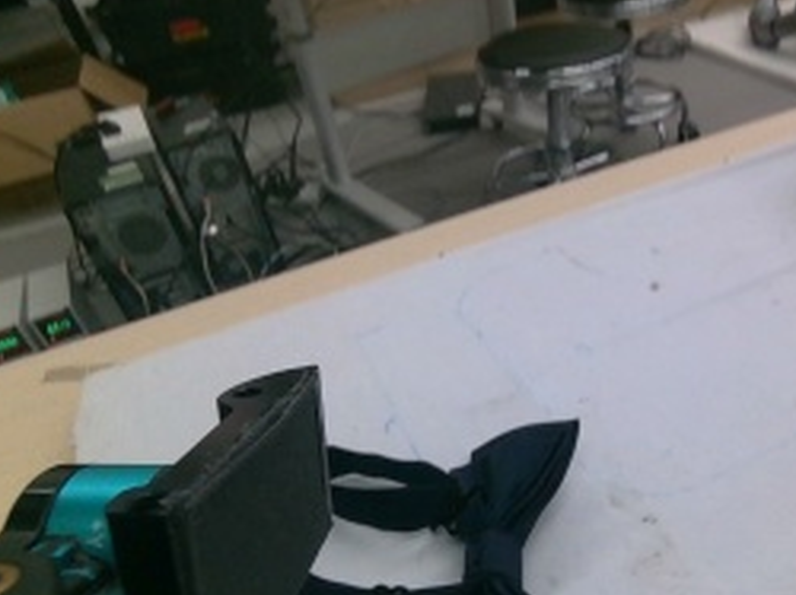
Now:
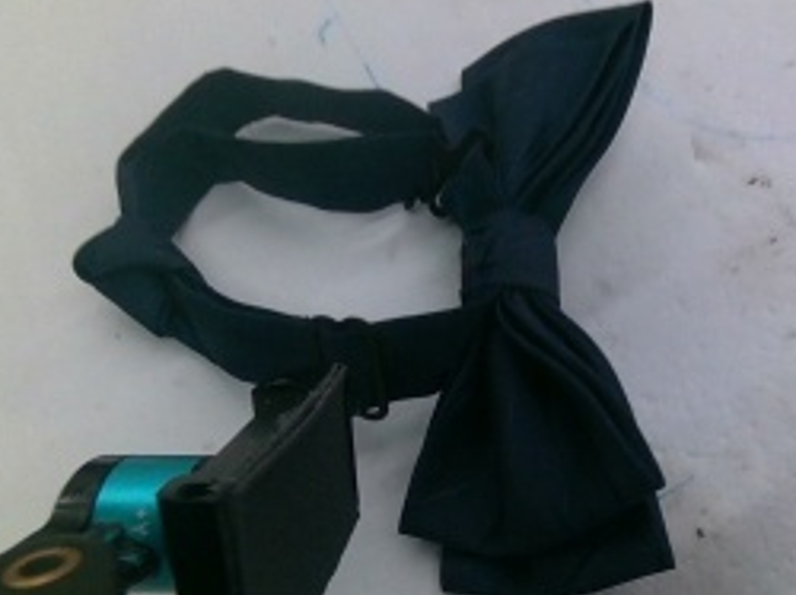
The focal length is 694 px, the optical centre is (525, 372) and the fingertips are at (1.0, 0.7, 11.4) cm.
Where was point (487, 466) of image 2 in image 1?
out of view
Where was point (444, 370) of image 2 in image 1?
out of view
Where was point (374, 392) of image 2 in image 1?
out of view
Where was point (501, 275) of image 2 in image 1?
[487, 566]
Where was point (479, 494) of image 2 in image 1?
out of view
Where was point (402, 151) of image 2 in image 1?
[432, 496]
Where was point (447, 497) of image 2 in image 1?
out of view
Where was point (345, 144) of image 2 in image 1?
[397, 491]
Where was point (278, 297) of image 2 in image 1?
[351, 580]
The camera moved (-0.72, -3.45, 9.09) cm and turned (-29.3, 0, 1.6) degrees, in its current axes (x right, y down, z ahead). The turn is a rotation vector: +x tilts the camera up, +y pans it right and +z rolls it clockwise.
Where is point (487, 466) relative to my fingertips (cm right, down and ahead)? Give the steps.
Same point in image 1: out of view, so can't triangulate
Depth by eye ≈ 12.8 cm
Right of the camera = (x - centre x) · depth / focal length = (487 - 525) · 12.8 / 694 = -0.7 cm
Down from the camera = (y - centre y) · depth / focal length = (466 - 372) · 12.8 / 694 = 1.7 cm
From the fingertips = (right, down, depth) - fingertips = (-0.7, 1.7, 12.8) - (1.0, 0.7, 11.4) = (-1.7, 1.0, 1.4) cm
Would the fingertips close on that exact spot? maybe
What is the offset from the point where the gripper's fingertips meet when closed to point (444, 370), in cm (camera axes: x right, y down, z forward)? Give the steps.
Same point in image 1: out of view, so can't triangulate
Depth by eye ≈ 13.3 cm
Right of the camera = (x - centre x) · depth / focal length = (444 - 525) · 13.3 / 694 = -1.6 cm
Down from the camera = (y - centre y) · depth / focal length = (370 - 372) · 13.3 / 694 = 0.0 cm
From the fingertips = (right, down, depth) - fingertips = (-1.6, 0.0, 13.3) - (1.0, 0.7, 11.4) = (-2.6, -0.7, 1.9) cm
Would the fingertips close on that exact spot? no
